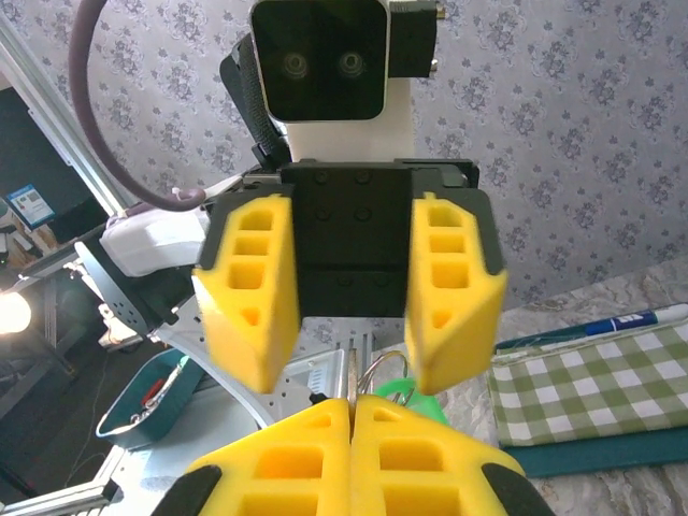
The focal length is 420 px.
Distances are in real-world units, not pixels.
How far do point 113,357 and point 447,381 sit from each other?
371.1 cm

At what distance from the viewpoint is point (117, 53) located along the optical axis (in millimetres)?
625

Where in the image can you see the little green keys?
(415,405)

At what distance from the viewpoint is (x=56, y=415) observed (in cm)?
283.0

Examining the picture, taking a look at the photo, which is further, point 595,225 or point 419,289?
point 595,225

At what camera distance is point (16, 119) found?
754mm

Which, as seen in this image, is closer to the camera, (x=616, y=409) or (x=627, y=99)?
(x=616, y=409)

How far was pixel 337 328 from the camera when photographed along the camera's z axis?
84.8 cm

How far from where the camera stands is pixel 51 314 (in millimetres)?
3291

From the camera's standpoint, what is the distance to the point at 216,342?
0.12m

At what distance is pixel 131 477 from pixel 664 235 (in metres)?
1.05

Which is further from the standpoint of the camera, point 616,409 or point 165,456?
point 165,456

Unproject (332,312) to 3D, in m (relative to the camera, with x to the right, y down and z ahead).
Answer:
(-0.006, 0.024, 0.187)

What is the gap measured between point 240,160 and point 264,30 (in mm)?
581

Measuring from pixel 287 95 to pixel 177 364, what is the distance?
986 mm

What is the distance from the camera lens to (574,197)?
688 mm

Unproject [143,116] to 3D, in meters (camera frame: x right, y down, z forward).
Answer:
(-0.324, -0.228, 0.668)

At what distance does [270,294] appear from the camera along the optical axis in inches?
4.54
